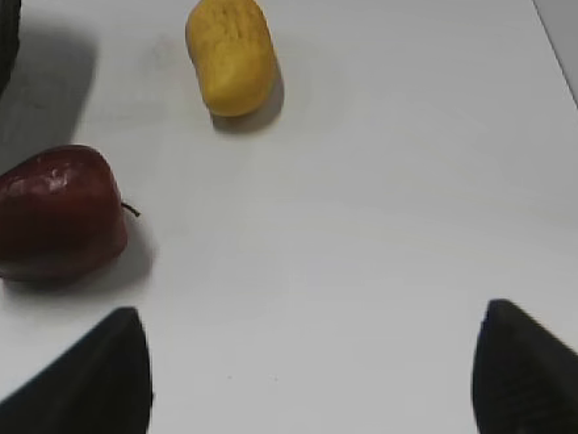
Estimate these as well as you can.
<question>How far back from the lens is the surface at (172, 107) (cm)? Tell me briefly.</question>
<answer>45.5 centimeters, roughly.</answer>
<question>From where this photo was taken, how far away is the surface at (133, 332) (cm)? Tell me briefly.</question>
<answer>The surface at (133, 332) sits about 10.7 centimeters away.</answer>
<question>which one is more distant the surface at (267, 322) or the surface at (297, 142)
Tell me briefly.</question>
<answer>The surface at (297, 142) is more distant.</answer>
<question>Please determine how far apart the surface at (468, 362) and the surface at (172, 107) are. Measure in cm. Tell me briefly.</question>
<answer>It's about 26.0 centimeters.</answer>
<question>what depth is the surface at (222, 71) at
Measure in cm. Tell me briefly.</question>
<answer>That's 42.1 centimeters.</answer>
